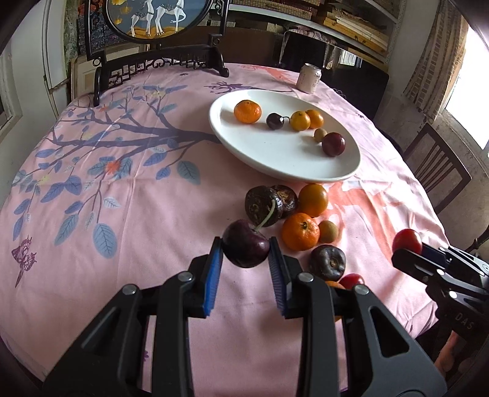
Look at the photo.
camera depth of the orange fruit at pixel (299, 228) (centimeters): 16.8
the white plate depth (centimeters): 26.6
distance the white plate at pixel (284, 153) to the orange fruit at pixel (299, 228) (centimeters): 13.4
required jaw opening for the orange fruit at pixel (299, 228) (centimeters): 3.6
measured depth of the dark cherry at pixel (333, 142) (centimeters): 26.7
